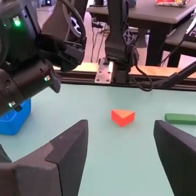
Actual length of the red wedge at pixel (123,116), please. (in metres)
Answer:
0.057 m
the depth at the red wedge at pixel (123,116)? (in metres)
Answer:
0.421 m
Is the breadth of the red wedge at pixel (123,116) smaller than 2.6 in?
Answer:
yes
